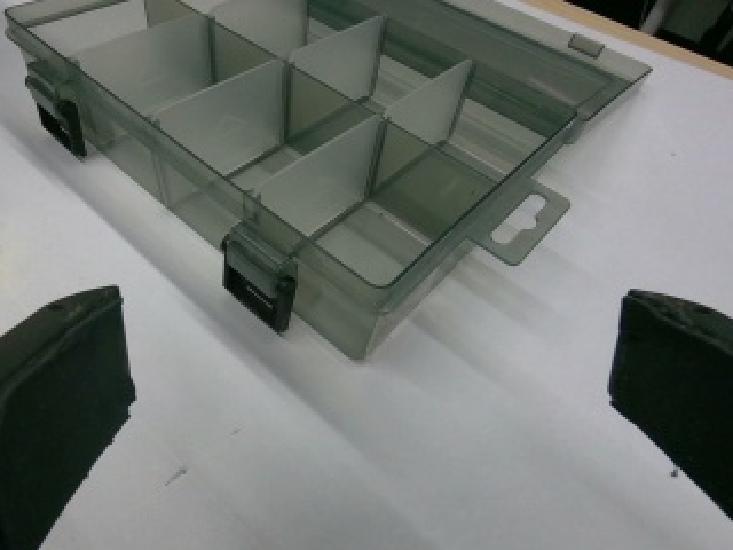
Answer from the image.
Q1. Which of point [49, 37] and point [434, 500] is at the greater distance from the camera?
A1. Point [49, 37]

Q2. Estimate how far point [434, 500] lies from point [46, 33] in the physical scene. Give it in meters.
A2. 0.235 meters

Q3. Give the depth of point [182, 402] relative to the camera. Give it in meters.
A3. 0.143 meters

